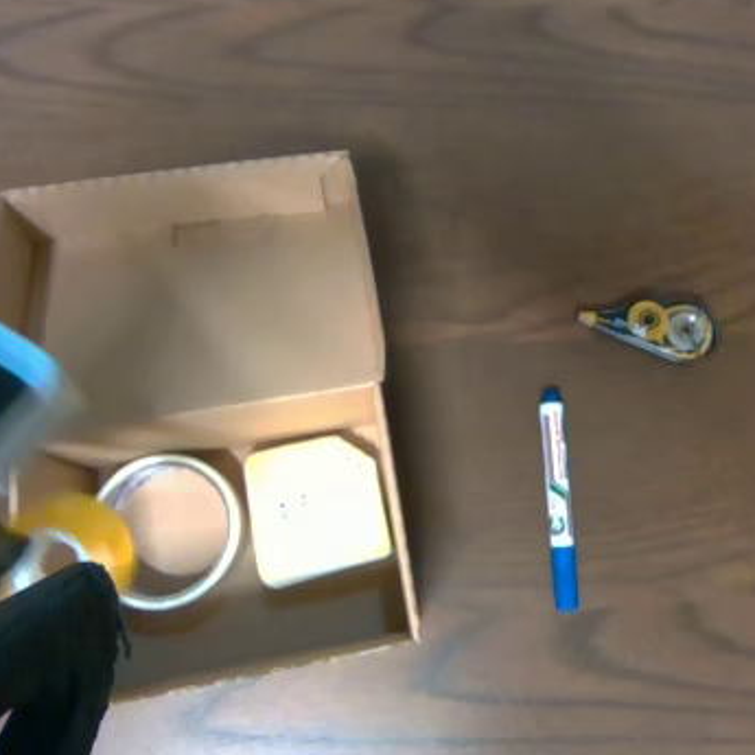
- the marker seen at (x=550, y=403) sideways correction (m): right by 0.06
